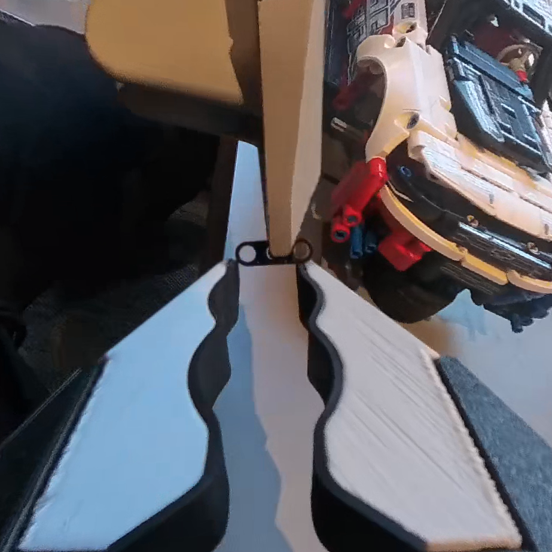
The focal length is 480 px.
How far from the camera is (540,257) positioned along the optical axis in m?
0.20

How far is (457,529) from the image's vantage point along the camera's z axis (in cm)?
6.3

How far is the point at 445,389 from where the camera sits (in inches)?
3.44

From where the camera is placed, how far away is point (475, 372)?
242 millimetres

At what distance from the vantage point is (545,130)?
0.25 meters

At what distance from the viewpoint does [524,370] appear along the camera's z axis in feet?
0.86

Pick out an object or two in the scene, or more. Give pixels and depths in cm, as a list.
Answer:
- lego car [464,139]: 20.2 cm

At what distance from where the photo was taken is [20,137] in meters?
0.32

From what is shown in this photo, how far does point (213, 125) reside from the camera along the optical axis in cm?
15.7
